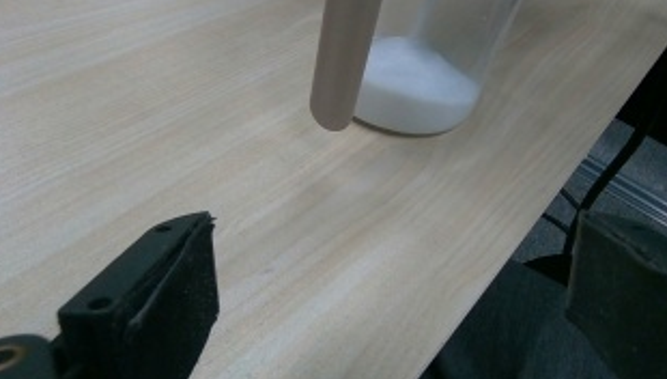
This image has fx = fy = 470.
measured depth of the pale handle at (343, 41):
149 millimetres
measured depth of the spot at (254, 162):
188 millimetres
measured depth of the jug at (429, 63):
182 millimetres
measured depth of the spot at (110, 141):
186 millimetres
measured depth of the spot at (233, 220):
168 millimetres
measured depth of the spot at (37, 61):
211 millimetres
